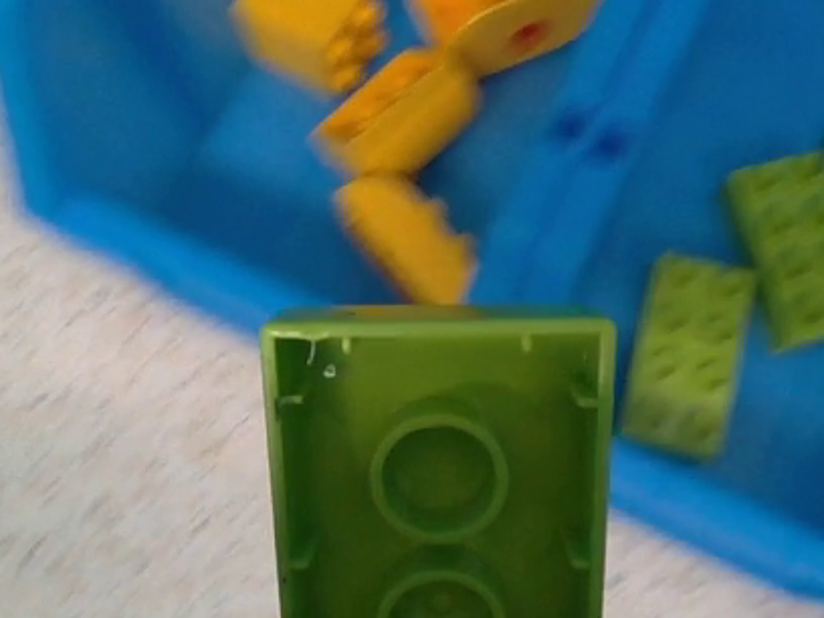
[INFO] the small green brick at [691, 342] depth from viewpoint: 26 cm
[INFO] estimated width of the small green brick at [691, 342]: 3 cm
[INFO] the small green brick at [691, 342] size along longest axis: 6 cm
